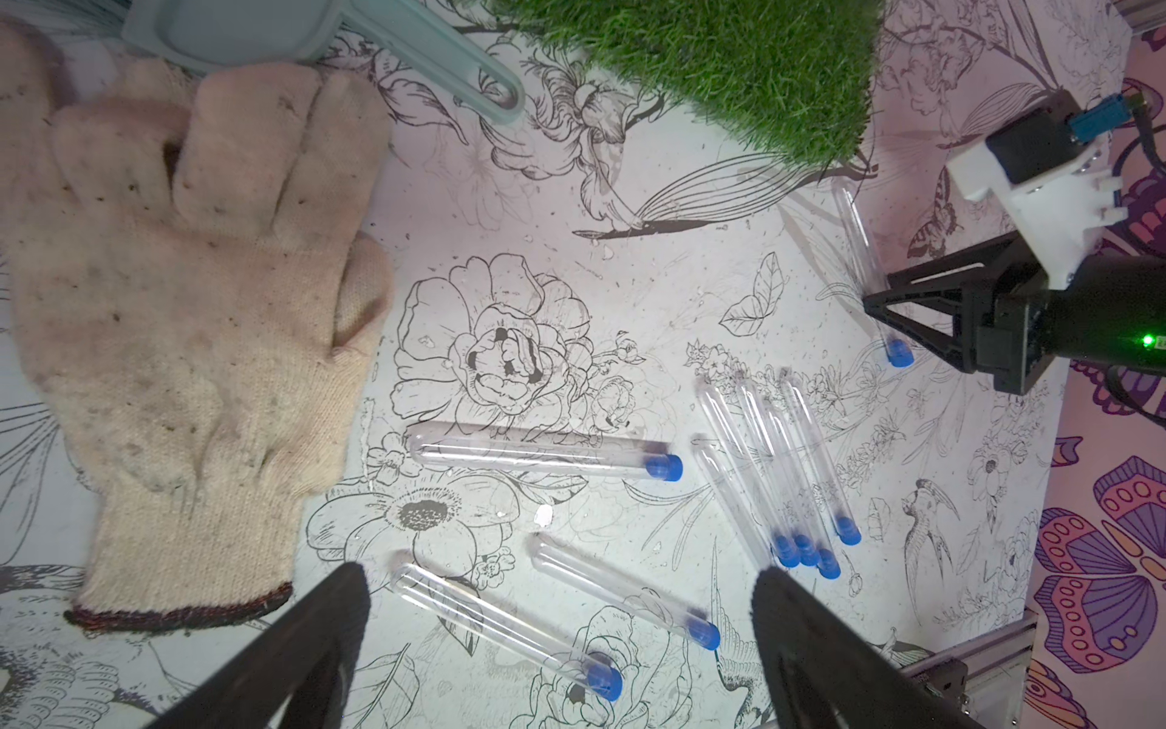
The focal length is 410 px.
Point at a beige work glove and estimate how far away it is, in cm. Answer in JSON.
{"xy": [200, 279], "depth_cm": 15.0}
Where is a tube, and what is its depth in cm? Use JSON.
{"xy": [415, 583], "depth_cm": 20.4}
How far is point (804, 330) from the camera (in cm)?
30.9
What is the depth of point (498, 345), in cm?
21.3
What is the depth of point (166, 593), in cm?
15.9
